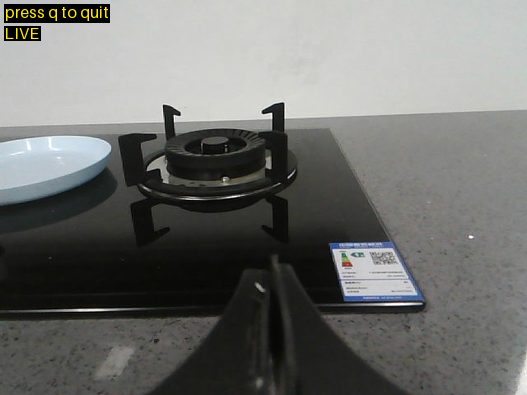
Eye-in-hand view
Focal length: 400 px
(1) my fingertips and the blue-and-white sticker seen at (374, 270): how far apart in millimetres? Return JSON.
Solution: {"result_mm": 163}
